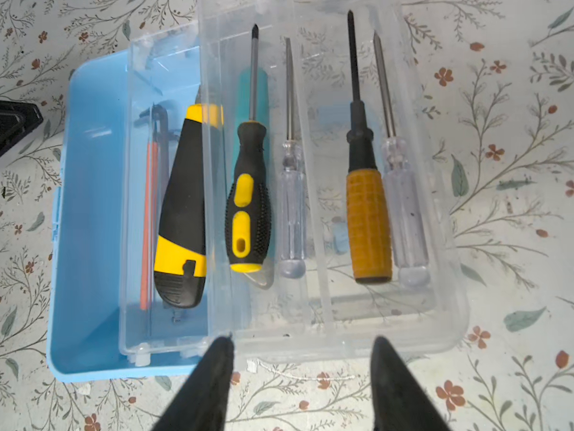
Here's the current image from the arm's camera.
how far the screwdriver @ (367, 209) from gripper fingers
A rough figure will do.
That's about 8 centimeters.

